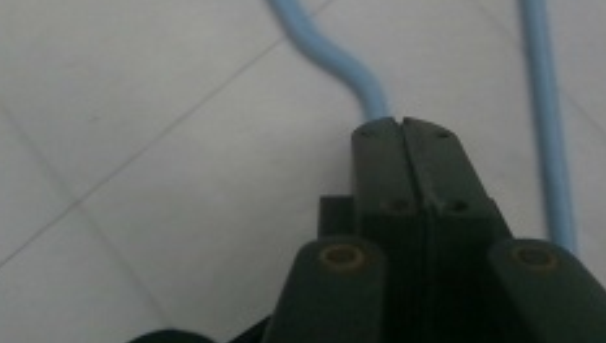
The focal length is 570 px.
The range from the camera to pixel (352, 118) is 118 millimeters.
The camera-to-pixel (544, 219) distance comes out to 113 millimeters.
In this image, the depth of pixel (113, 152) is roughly 121 millimeters.
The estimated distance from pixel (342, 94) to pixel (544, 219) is 49 millimeters.
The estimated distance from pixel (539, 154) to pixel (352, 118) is 40 millimeters.
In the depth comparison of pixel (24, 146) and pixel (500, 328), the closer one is pixel (500, 328).
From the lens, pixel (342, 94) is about 119 millimeters away.
